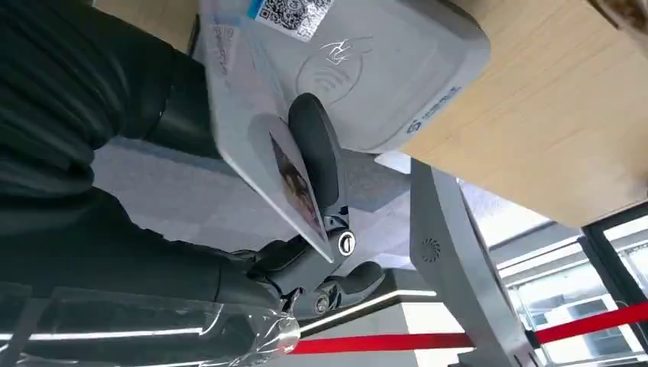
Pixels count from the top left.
| point <595, 206> depth estimate | 0.43 m |
| camera-to-point <239, 193> distance | 1.63 m |
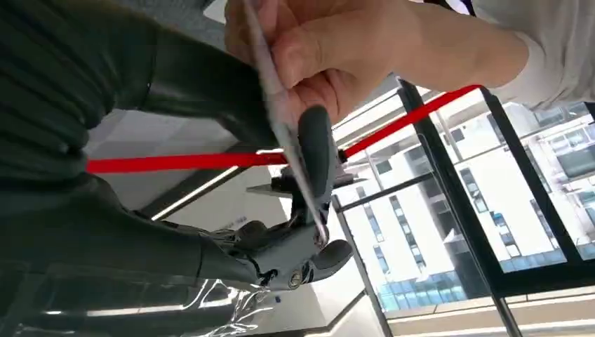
| point <494, 259> depth estimate | 2.81 m |
| camera-to-point <520, 154> distance | 2.68 m |
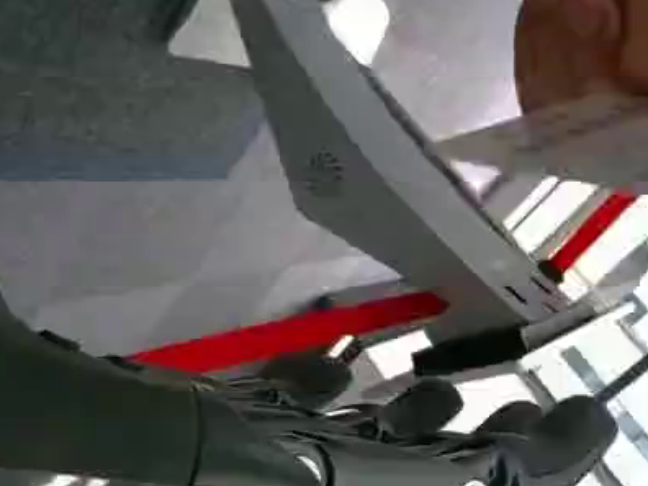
| the slanted grey sensor panel at <385, 192> depth estimate | 1.26 m |
| camera-to-point <390, 7> distance | 1.91 m |
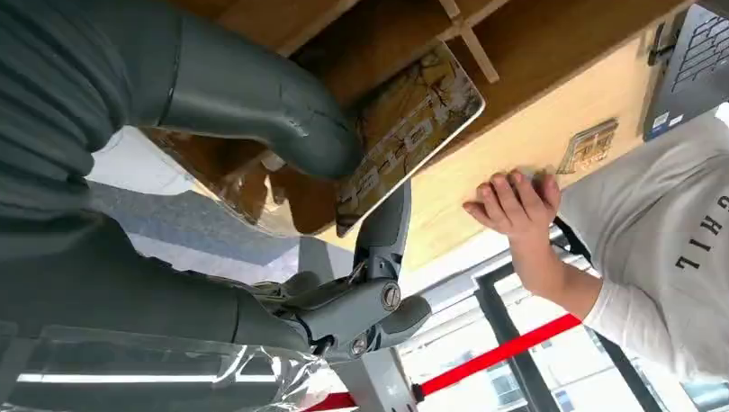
| point <716, 10> depth estimate | 0.30 m |
| camera-to-point <660, 230> distance | 0.72 m |
